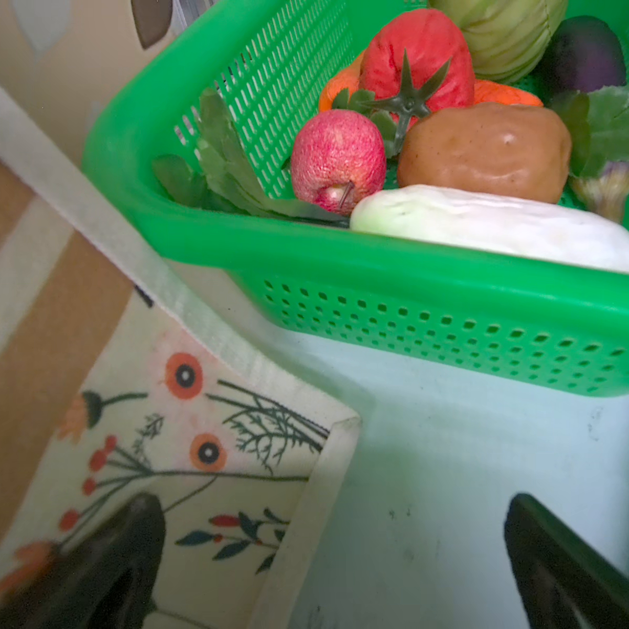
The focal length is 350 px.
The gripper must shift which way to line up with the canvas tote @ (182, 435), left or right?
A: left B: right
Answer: A
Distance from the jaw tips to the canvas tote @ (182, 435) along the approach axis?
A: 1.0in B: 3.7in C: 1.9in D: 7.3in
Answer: A
